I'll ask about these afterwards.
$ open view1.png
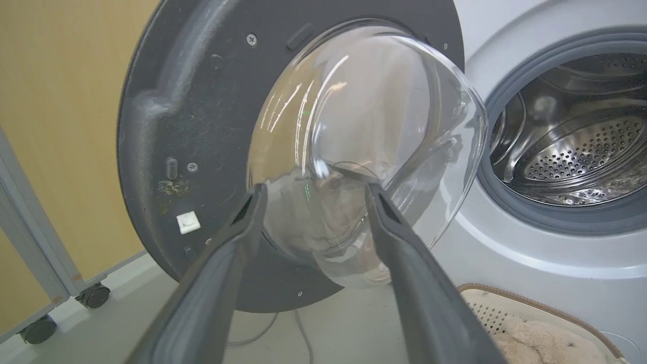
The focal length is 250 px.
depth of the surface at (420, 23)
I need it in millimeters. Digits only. 282
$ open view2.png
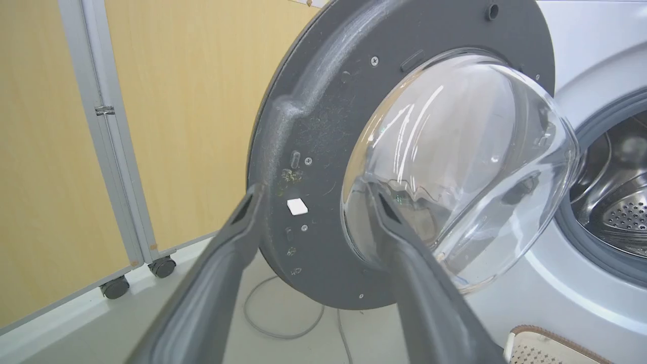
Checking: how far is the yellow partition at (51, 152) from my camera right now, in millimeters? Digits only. 452
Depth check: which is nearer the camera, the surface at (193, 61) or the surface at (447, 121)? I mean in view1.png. surface at (193, 61)
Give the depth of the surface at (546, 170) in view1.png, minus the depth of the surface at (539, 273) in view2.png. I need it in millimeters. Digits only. 244
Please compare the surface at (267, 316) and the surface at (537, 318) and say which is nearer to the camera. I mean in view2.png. surface at (537, 318)
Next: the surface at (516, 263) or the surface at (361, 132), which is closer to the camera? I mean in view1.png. surface at (361, 132)
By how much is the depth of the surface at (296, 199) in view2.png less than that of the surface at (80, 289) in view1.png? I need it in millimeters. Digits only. 337
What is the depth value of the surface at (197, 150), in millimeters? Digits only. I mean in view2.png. 670
